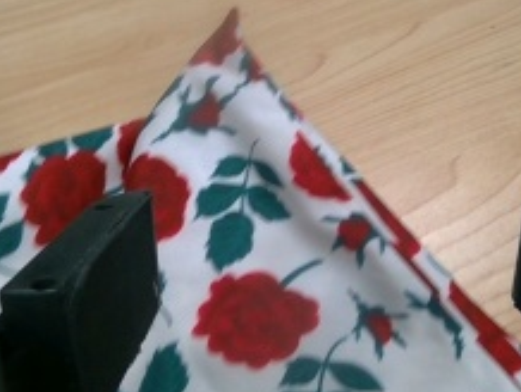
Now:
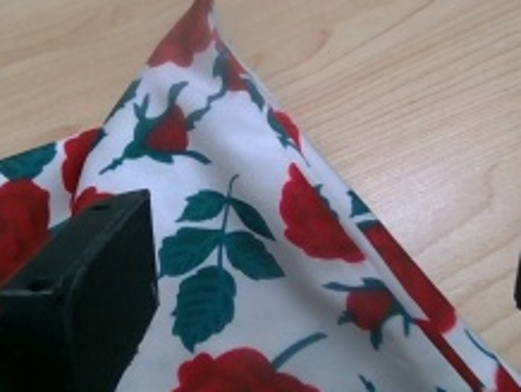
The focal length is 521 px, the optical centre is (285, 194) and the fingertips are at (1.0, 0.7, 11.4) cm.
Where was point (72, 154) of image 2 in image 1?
[125, 134]
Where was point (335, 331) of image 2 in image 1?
[329, 257]
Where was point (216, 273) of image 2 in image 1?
[238, 217]
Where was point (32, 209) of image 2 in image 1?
[93, 175]
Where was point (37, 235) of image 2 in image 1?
[95, 195]
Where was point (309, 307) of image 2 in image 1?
[310, 239]
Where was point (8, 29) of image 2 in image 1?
[60, 51]
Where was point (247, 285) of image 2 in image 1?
[262, 226]
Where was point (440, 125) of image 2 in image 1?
[416, 126]
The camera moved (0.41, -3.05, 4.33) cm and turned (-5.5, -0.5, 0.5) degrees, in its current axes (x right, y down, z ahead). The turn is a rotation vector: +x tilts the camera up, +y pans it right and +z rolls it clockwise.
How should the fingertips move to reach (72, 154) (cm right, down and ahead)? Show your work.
Same point in image 1: (125, 134)
Lens distortion: small
Without the rotation = (125, 134) rotated by (5.5, 0.5, -0.5) degrees = (127, 84)
Disparity in y = 84 − 154 = -70 px
Pixels from centre = 84 − 194 = -110 px
Depth = (focal length × move down − pixels from centre × move ahead) / disparity = (521 × (-3.05) − (-110) × 4.33) / (-70) = (-1589.05 − (-476.3)) / (-70) = -1112.75 / (-70) = 15.9 cm
Right of the camera = (x − centre x) × depth / focal length = (72 − 285) × 15.9 / 521 = -6.5 cm
Down from the camera = (y − centre y) × depth / focal length = (154 − 194) × 15.9 / 521 = -1.2 cm
From the fingertips = (right, down, depth) − fingertips = (-6.5, -1.2, 15.9) − (1.0, 0.7, 11.4) = (-7.5, -1.9, 4.5) cm
Between the fingers? no
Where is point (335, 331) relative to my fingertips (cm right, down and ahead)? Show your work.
Same point in image 1: (329, 257)
Lens distortion: small
Without the rotation = (329, 257) rotated by (5.5, 0.5, -0.5) degrees = (334, 206)
Disparity in y = 206 − 331 = -125 px
Pixels from centre = 206 − 194 = 12 px
Depth = (focal length × move down − pixels from centre × move ahead) / disparity = (521 × (-3.05) − 12 × 4.33) / (-125) = (-1589.05 − 51.96) / (-125) = -1641.01 / (-125) = 13.1 cm
Right of the camera = (x − centre x) × depth / focal length = (335 − 285) × 13.1 / 521 = 1.3 cm
Down from the camera = (y − centre y) × depth / focal length = (331 − 194) × 13.1 / 521 = 3.4 cm
From the fingertips = (right, down, depth) − fingertips = (1.3, 3.4, 13.1) − (1.0, 0.7, 11.4) = (0.3, 2.7, 1.7) cm
Between the fingers? no
